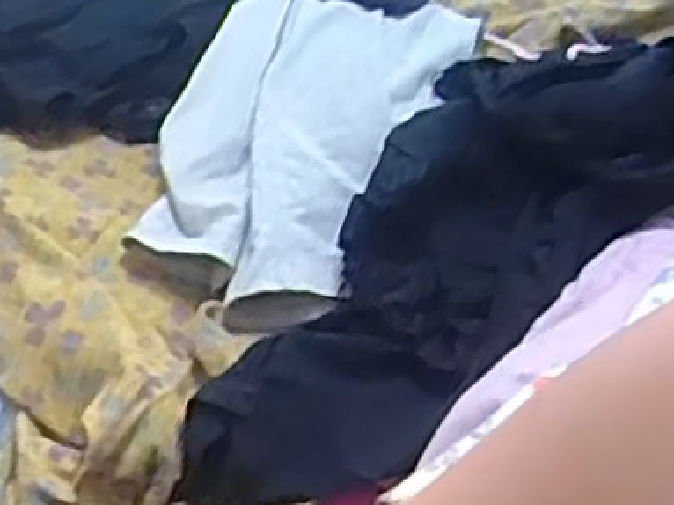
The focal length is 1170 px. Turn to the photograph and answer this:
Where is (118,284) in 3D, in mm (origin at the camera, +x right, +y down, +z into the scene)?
(-213, 31, 1142)

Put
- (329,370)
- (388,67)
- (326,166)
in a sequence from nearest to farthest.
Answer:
(329,370) < (326,166) < (388,67)

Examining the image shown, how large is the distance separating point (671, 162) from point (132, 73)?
0.60m

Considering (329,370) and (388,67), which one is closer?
(329,370)

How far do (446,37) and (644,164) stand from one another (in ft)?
0.99

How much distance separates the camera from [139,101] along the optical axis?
1.32 metres

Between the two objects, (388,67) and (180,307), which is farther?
(388,67)

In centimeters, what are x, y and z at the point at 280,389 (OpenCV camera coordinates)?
(-4.8, 11.7, 99.7)

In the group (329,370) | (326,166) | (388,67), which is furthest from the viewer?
(388,67)

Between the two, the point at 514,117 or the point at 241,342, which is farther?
the point at 514,117

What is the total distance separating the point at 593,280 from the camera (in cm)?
114.8

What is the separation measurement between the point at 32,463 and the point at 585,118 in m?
0.64

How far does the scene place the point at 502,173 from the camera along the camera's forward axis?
116.9cm

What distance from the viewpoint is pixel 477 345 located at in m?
1.13

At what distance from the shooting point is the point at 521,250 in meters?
1.17

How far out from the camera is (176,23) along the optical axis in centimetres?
138.2

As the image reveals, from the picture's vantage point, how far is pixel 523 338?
3.645 ft

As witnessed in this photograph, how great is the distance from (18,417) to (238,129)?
368mm

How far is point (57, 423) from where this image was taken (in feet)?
3.42

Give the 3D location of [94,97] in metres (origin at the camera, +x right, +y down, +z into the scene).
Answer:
(-0.272, -0.174, 1.307)

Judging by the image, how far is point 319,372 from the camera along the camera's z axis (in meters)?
1.07

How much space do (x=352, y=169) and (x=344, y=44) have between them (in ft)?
0.67

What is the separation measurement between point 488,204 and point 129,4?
1.677 feet
